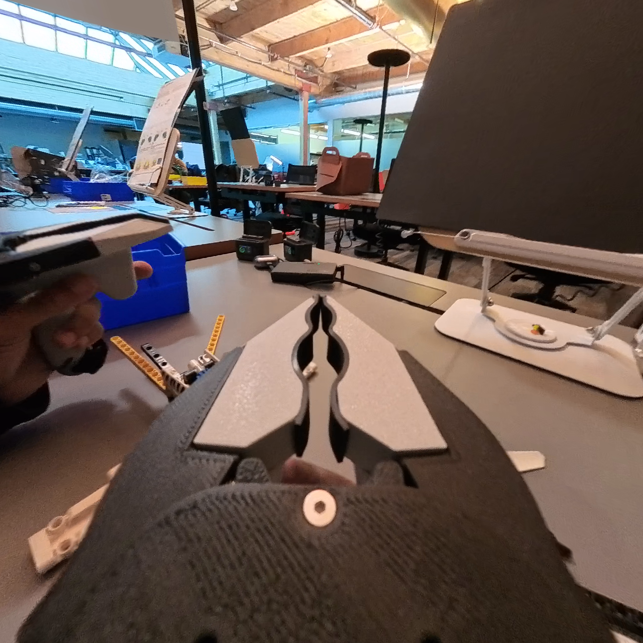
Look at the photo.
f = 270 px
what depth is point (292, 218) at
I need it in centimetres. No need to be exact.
About 288 cm.

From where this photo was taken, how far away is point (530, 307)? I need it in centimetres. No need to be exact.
About 49 cm.

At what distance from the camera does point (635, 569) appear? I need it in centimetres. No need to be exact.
About 16 cm.

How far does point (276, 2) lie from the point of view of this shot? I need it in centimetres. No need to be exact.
About 443 cm.

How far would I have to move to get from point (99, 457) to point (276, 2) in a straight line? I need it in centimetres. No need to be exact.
About 683 cm.

